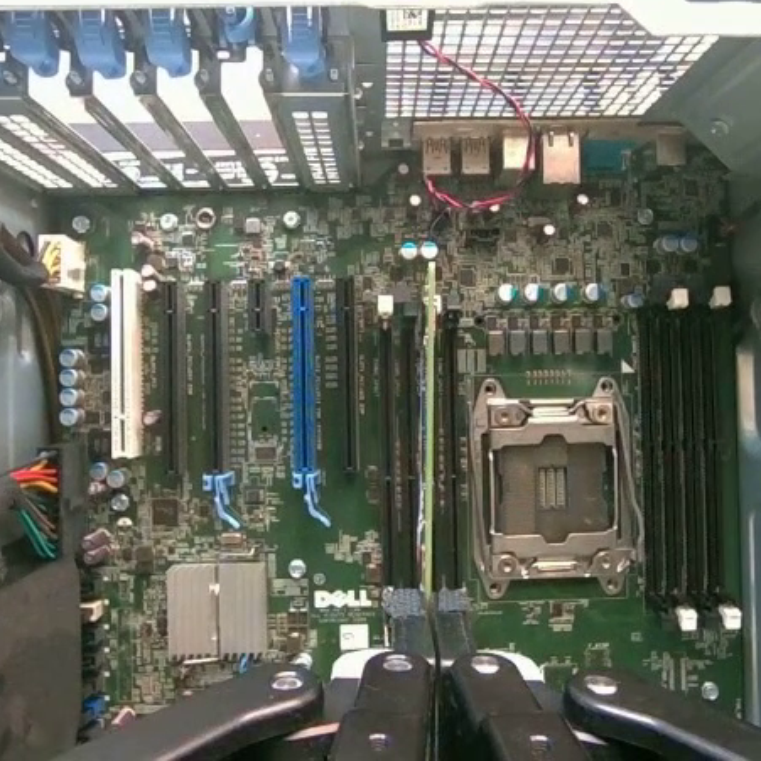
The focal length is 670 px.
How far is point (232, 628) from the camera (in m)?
0.309
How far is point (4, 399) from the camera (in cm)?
28.5
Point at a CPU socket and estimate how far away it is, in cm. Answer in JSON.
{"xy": [554, 495], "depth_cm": 31.9}
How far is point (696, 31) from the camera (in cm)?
19.0
